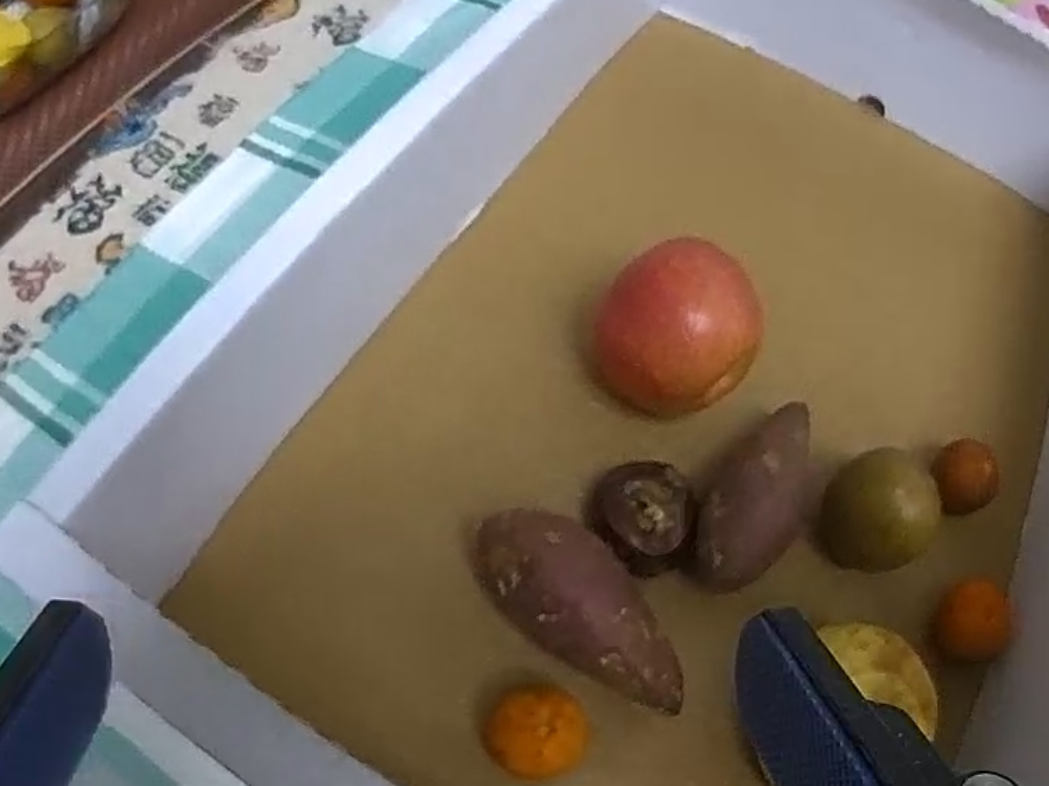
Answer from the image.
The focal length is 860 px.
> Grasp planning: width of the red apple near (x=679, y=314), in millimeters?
~62 millimetres
